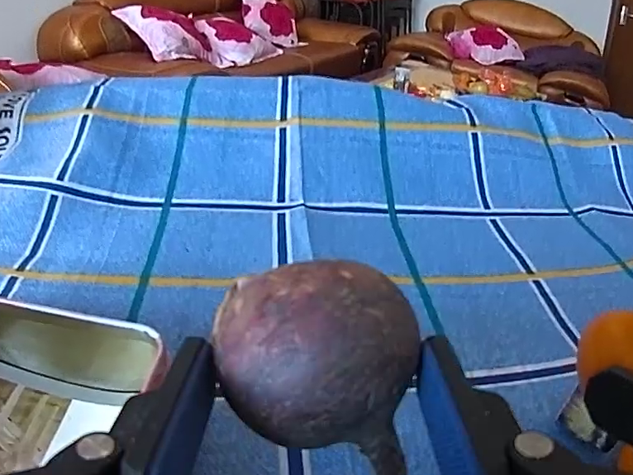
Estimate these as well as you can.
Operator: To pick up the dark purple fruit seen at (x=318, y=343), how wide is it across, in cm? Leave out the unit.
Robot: 4.2
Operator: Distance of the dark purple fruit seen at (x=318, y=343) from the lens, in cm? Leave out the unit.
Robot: 10.0
